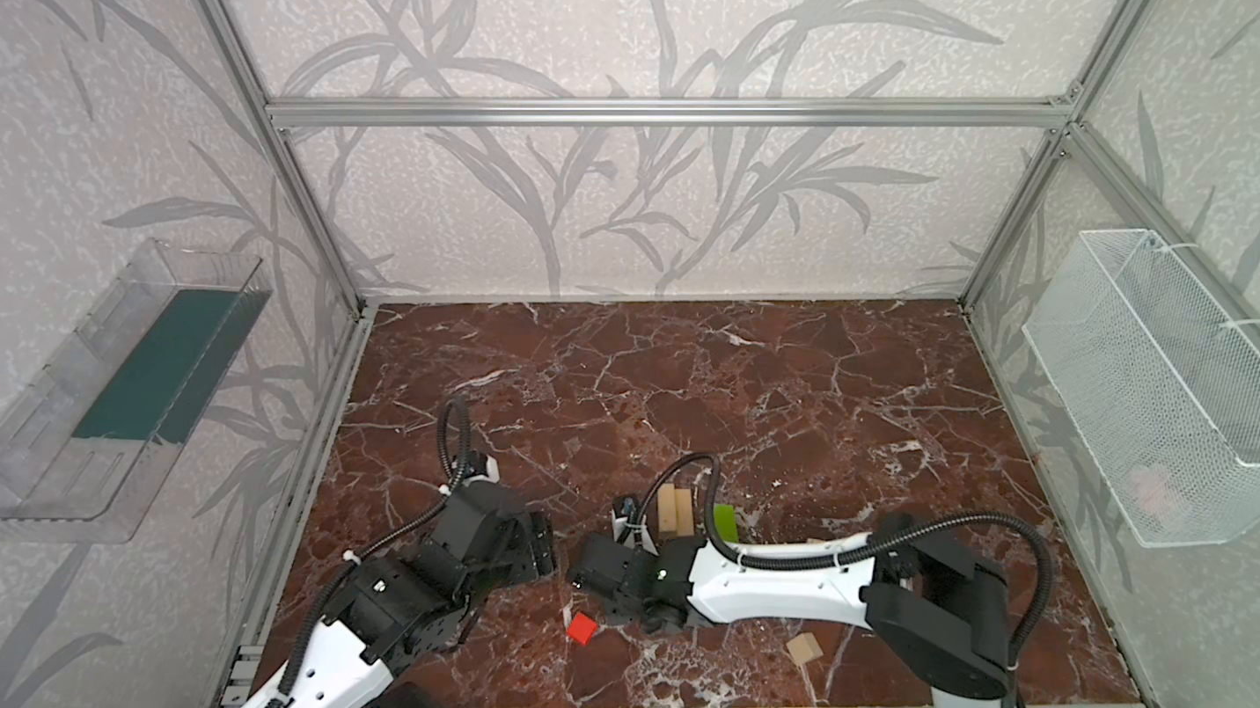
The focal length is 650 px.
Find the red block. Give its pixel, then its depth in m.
(582, 627), 0.849 m
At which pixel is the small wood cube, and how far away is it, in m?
(805, 648), 0.826 m
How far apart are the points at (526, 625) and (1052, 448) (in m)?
0.878
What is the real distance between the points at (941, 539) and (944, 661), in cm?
8.7
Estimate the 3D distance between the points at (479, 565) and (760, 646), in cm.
44.3
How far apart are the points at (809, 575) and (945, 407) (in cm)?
68.9
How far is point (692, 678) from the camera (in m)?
0.815
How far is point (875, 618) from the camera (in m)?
0.463
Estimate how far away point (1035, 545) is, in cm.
47.8
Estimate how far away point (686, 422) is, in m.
1.068
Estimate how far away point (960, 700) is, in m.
0.561
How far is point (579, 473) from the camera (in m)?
1.009
